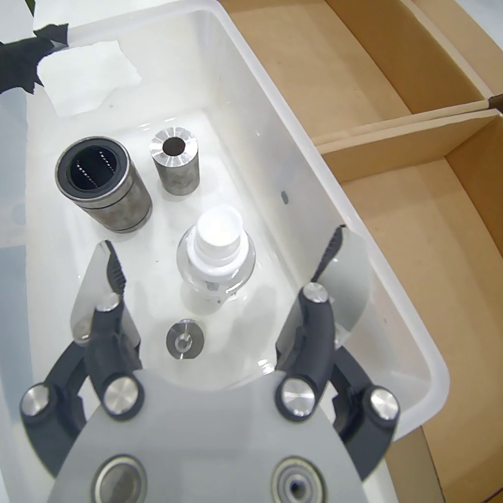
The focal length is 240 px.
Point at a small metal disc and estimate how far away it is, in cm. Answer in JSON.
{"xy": [185, 338], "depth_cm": 14.7}
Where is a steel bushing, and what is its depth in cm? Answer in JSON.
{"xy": [174, 163], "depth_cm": 18.2}
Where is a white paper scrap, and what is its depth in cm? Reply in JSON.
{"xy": [86, 78], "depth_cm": 18.6}
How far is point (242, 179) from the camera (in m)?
0.232
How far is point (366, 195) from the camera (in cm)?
23.0
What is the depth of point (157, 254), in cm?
21.1
